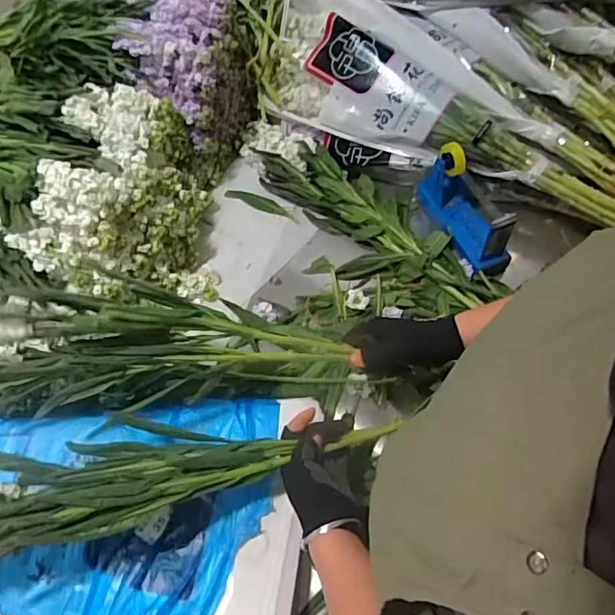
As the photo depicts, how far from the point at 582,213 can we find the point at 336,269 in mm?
399

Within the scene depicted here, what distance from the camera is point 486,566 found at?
0.241m

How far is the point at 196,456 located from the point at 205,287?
35.9 centimetres

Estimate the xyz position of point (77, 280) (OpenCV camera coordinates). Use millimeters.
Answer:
(-324, -38, 723)

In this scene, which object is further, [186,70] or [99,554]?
[186,70]

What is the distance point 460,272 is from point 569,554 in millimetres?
632

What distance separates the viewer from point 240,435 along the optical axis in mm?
652

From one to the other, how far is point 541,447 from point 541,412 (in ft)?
0.064

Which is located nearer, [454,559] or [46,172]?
[454,559]

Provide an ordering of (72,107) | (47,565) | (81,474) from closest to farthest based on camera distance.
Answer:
(81,474), (47,565), (72,107)

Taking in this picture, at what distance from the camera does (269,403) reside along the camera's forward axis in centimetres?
69.9

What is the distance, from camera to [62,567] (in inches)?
23.46

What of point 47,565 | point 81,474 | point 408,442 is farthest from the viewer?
point 47,565

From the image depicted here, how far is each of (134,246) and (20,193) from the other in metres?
0.172

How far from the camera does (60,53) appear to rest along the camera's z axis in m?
0.882

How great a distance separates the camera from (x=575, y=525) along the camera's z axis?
217 millimetres

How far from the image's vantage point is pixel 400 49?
2.818 ft

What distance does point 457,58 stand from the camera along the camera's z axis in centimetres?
86.1

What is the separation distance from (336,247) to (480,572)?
66.4cm

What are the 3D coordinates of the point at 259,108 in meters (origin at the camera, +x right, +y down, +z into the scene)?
(-0.095, -0.397, 1.026)

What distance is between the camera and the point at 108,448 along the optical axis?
57.4cm

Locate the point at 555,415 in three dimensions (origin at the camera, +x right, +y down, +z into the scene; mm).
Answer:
(124, 54, 257)

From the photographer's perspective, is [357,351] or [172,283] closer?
[357,351]
